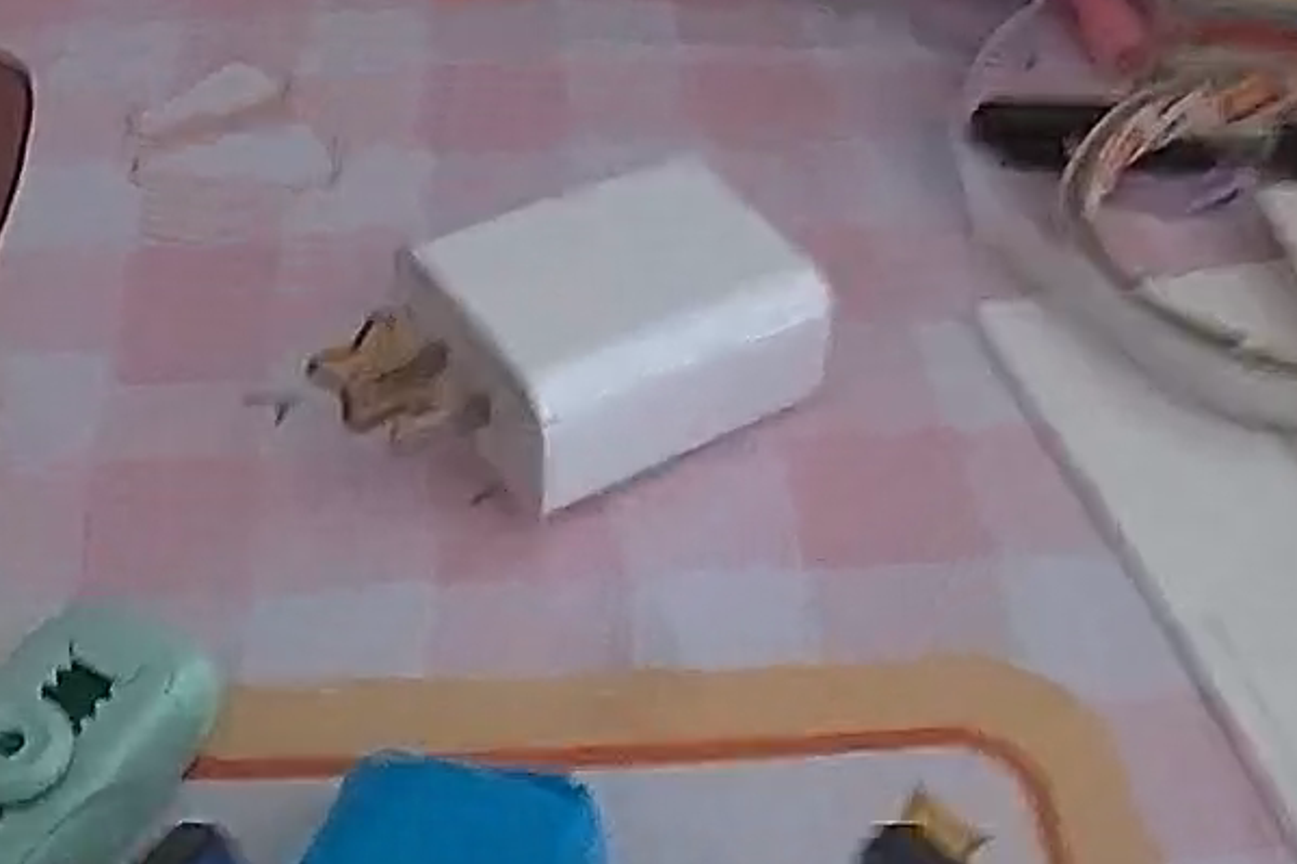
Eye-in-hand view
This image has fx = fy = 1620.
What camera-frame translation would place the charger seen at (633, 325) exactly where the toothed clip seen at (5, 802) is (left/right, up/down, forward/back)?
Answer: 7.7 centimetres to the left, 6.0 centimetres down, 4.6 centimetres back
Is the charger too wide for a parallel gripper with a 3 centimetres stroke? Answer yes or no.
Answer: yes
